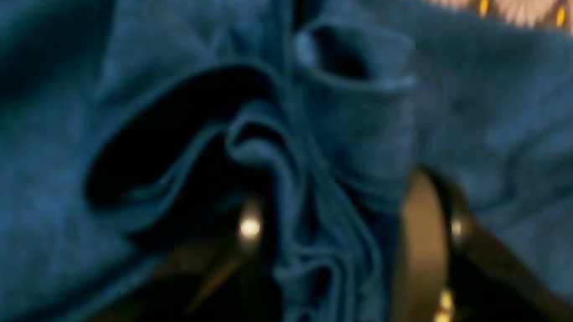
How far is the point at <30, 64> from the point at <358, 231>? Answer in cm. Round it.
Answer: about 9 centimeters
distance from camera to the point at <531, 186>? Answer in cm. Round it.
Answer: about 18 centimeters
Which one's nearer, the point at <9, 24> or the point at <339, 260>?
Answer: the point at <339, 260>
